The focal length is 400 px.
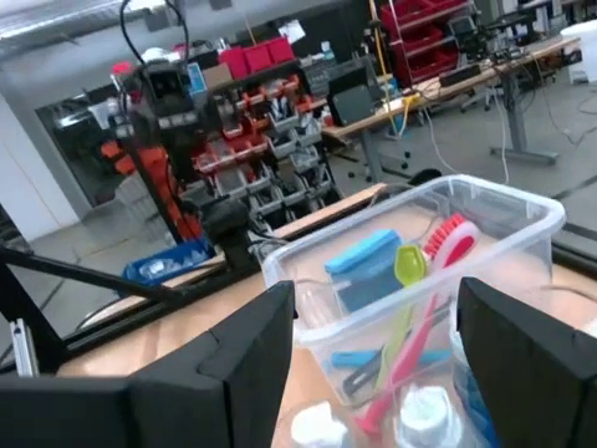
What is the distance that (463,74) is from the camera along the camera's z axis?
254.5 cm

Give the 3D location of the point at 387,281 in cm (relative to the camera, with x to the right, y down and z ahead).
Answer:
(11.5, 7.5, 51.1)

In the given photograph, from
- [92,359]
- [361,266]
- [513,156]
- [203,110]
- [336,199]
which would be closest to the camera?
[361,266]

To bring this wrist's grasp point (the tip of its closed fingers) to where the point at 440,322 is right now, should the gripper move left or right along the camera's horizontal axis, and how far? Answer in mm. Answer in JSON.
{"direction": "right", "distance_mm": 93}

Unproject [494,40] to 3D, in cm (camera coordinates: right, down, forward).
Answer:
(150.6, -141.2, 296.0)

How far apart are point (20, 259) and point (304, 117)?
75.63 inches

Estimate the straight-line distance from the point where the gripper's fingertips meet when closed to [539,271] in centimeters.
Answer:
28.9

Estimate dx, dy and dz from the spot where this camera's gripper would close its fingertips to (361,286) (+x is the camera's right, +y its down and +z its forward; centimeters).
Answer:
(5.9, 6.0, 39.3)

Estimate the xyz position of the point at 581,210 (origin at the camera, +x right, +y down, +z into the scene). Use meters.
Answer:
(1.547, -0.071, 2.058)

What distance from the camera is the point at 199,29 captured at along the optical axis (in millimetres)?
4675

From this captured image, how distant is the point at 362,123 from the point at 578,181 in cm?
141.5

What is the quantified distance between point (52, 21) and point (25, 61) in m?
0.744

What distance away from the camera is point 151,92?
621mm

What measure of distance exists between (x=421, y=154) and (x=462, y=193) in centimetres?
362.2

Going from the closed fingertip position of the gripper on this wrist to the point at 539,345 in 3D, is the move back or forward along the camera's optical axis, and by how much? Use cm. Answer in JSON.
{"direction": "back", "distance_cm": 4.2}

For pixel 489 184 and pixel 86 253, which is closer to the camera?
pixel 489 184

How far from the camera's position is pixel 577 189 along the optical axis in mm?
2273

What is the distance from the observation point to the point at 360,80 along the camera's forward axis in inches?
94.48

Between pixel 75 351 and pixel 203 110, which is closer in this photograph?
pixel 203 110

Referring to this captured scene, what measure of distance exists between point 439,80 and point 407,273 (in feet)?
8.162

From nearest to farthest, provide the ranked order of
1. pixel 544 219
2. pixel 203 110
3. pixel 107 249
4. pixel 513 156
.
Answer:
pixel 544 219 → pixel 203 110 → pixel 513 156 → pixel 107 249

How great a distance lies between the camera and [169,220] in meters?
2.851

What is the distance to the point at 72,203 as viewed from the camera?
561.1 cm

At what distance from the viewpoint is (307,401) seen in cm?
44.0

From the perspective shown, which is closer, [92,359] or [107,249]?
[92,359]

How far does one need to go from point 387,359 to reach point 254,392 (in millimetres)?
275

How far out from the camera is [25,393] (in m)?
0.037
